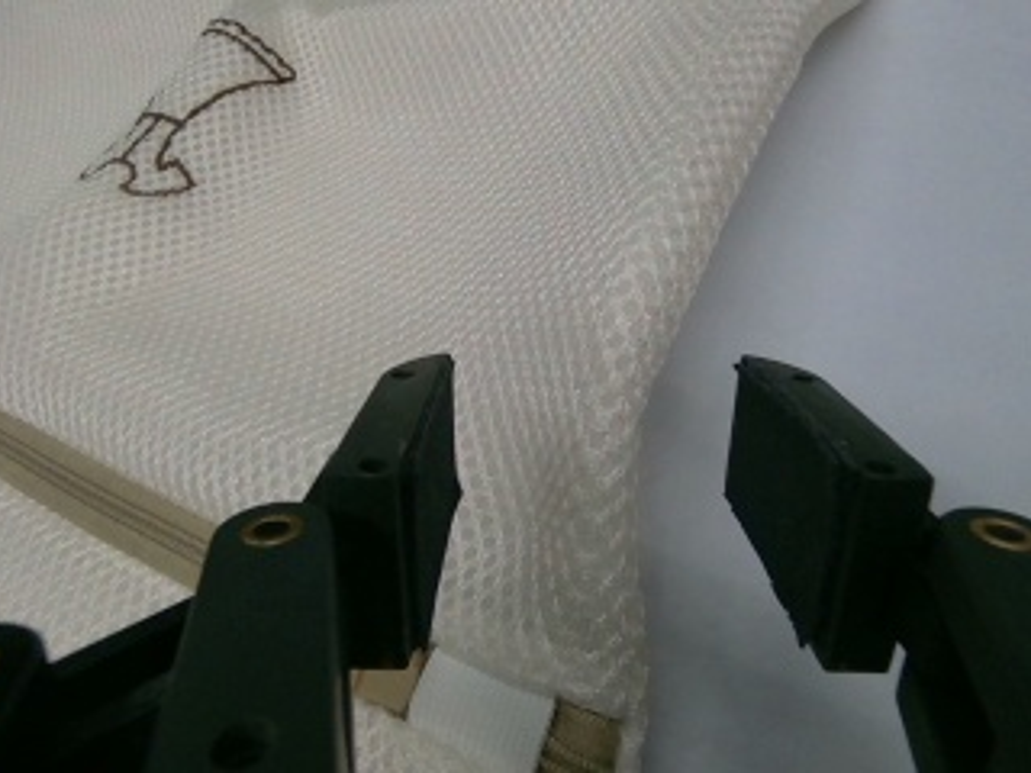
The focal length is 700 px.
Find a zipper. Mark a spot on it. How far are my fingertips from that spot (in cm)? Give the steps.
Where the fingertips would meet: at (589, 426), depth ≈ 11.2 cm
Zipper: at (27, 462), depth ≈ 18.0 cm
Ahead = object depth - fingertip depth = 18.0 - 11.2 = 6.8 cm
Right of the fingertips ≈ -14.0 cm
Down from the fingertips ≈ 1.3 cm
Straight-line distance = √(ahead² + right² + down²) = √(6.8² + (-14.0)² + 1.3²) = 15.6 cm
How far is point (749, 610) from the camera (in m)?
0.13
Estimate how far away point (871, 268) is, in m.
0.17
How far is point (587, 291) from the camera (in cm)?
16.7
